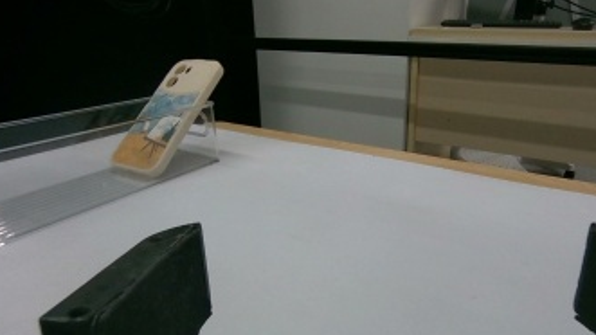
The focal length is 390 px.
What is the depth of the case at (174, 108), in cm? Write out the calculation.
True size ~ 16.7 cm
Edge pixels: (131, 172), (208, 60)
Size in pixels = sqrt((208 - 131)**2 + (172 - 60)**2) = 136 px
Depth = focal length * true size / size in pixels = 390 * 16.7 / 136 = 47.9 cm
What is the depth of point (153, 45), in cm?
135.7
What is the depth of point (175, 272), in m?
0.079
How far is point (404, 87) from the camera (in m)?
1.509
